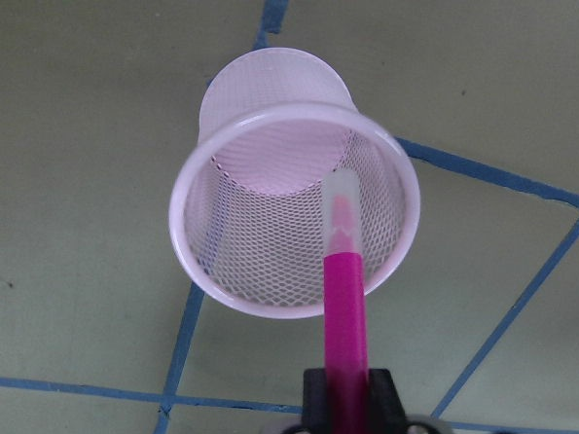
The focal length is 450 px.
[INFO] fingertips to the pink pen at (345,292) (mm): 38
